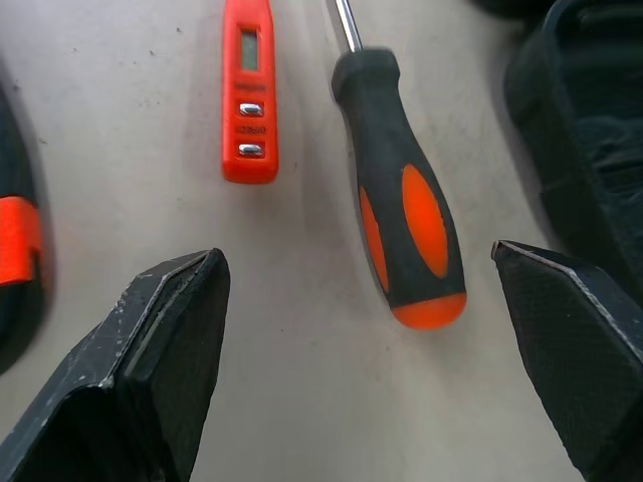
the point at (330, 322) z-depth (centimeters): 13
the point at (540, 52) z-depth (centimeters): 14
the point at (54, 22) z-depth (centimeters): 13
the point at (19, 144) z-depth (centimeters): 12
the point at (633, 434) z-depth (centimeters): 6
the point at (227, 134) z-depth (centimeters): 12
